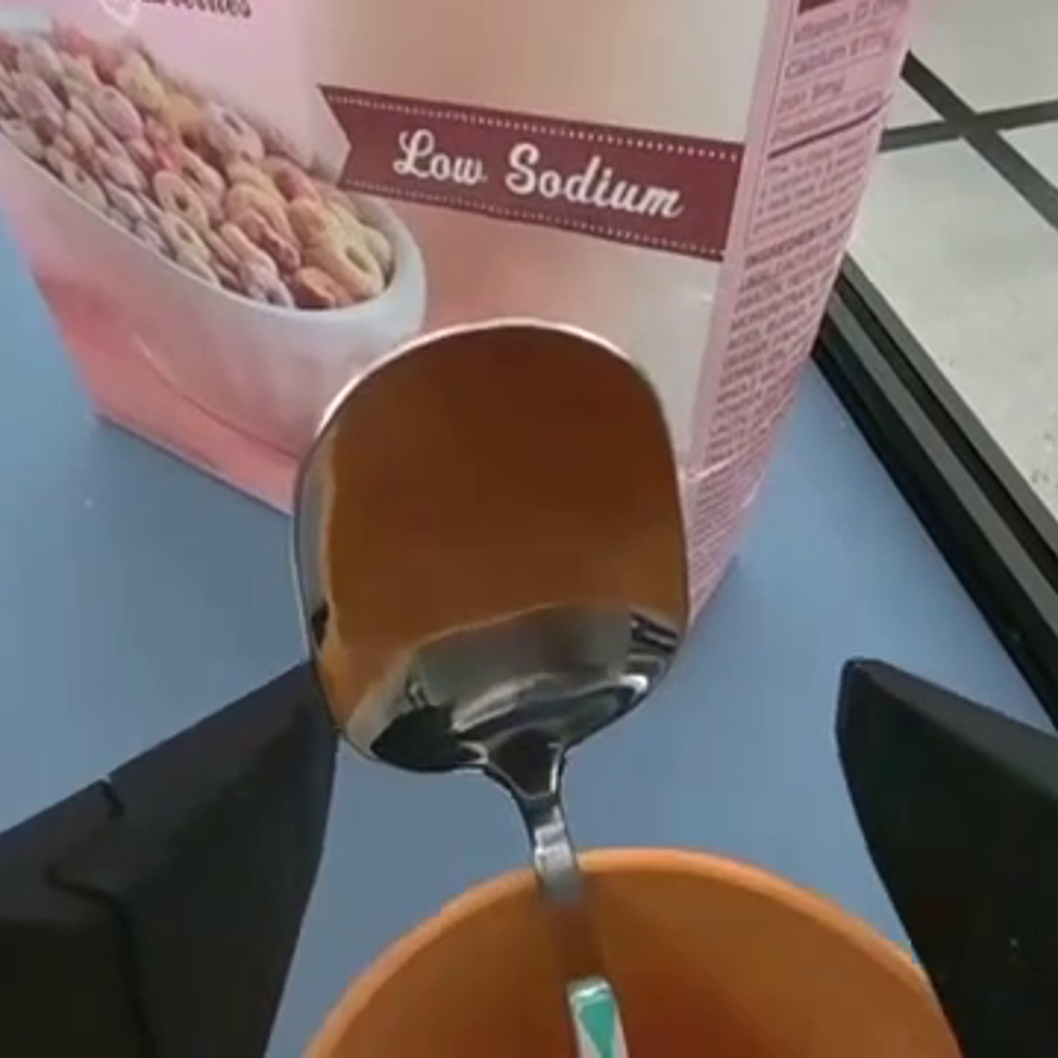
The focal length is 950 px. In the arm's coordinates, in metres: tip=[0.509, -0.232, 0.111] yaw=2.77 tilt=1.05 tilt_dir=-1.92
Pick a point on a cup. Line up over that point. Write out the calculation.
Cup: pixel (636, 959)
Where the gripper would land: (578, 694)
Offset right in the image ~ 0.006 m
Offset up in the image ~ -0.022 m
Image right, in the arm's axes = (cos(yaw), sin(yaw)) = (cos(2.77), sin(2.77)) = (-0.932, 0.363)
Image up, in the arm's axes = (-sin(yaw), cos(yaw)) = (-0.363, -0.932)
Move = offset right * image right + offset up * image up = 0.006 * (-0.932, 0.363) + (-0.022) * (-0.363, -0.932) = (0.002, 0.023) m
New position = tip + move = (0.509, -0.232) + (0.002, 0.023) = (0.511, -0.209) m
Distance to move = sqrt(0.002**2 + 0.023**2) = 0.023 m
Lined up already (within 0.02 m)? 0.023 >= 0.02, so no
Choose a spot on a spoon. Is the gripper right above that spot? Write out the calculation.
Spoon: pixel (495, 559)
Where the gripper would land: (578, 694)
Offset right in the image ~ -0.008 m
Offset up in the image ~ -0.002 m
Image right, in the arm's axes = (cos(yaw), sin(yaw)) = (cos(2.77), sin(2.77)) = (-0.932, 0.363)
Image up, in the arm's axes = (-sin(yaw), cos(yaw)) = (-0.363, -0.932)
Move = offset right * image right + offset up * image up = -0.008 * (-0.932, 0.363) + (-0.002) * (-0.363, -0.932) = (0.008, -0.001) m
New position = tip + move = (0.509, -0.232) + (0.008, -0.001) = (0.517, -0.233) m
Distance to move = sqrt(0.008**2 + (-0.001)**2) = 0.008 m
Lined up (within 0.02 m)? 0.008 < 0.02, so yes
